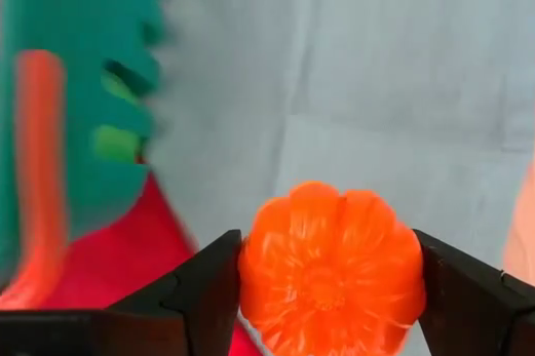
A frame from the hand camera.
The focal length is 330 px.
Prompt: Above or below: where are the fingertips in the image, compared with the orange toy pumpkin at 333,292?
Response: The fingertips appear above the orange toy pumpkin at 333,292 in the image.

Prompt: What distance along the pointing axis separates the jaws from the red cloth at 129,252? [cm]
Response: Moving straight along its axis, the tool tip reaches the level of the red cloth at 129,252 after 6.2 centimetres.

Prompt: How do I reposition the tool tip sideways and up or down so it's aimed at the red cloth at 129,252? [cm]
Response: In its own frame, the gripper should go toward the red cloth at 129,252 by 9.5 centimetres left and 4.0 centimetres down.

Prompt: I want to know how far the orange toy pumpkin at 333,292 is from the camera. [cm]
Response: Looking through the camera, the orange toy pumpkin at 333,292 is about 8.3 centimetres away.

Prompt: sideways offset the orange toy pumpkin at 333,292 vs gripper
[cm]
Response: The left/right displacement of the orange toy pumpkin at 333,292 relative to the tool tip is 0.2 centimetres right.

